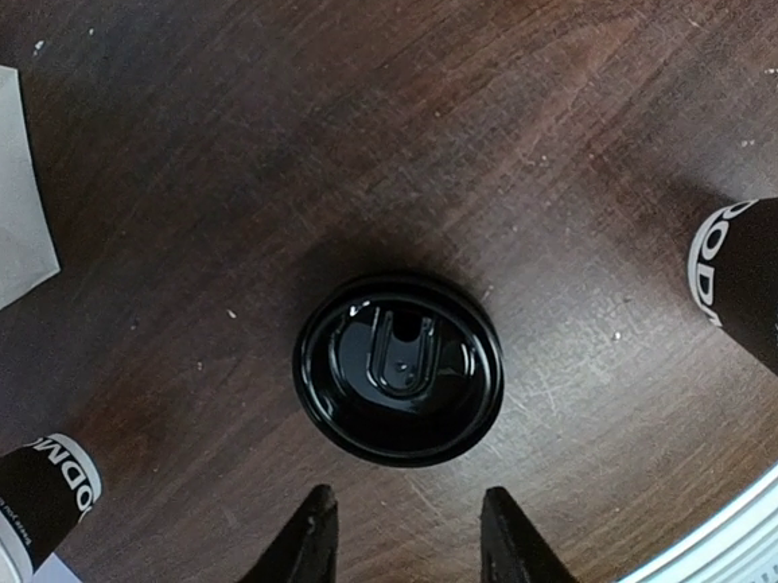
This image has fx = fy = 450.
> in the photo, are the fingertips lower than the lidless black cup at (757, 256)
Yep.
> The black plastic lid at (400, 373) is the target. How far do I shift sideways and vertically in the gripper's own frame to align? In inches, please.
To center the black plastic lid at (400, 373) on the tool axis, the gripper moves 0.2 in left and 1.5 in down.
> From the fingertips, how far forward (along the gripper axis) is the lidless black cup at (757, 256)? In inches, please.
Approximately 2.4 in.
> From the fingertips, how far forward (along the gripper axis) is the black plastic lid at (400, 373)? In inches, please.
Approximately 4.0 in.
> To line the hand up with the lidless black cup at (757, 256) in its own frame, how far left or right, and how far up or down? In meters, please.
The alignment correction needed for the lidless black cup at (757, 256) in gripper coordinates is 0.127 m right and 0.038 m up.
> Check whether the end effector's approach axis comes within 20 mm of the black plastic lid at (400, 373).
nope
